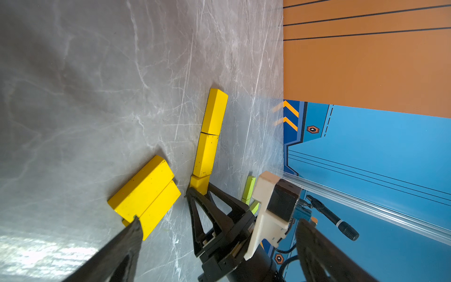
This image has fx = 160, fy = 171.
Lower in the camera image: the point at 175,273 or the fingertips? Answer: In the camera image, the point at 175,273 appears lower than the fingertips.
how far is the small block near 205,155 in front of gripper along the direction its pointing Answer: About 0.133 m, forward only.
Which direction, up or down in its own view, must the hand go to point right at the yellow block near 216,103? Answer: Looks like up.
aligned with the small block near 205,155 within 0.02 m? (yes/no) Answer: No.
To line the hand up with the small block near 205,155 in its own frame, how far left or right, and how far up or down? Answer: Go 0.021 m to the left and 0.036 m down.
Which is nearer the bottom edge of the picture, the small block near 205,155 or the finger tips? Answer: The finger tips are nearer the bottom of the picture than the small block near 205,155.
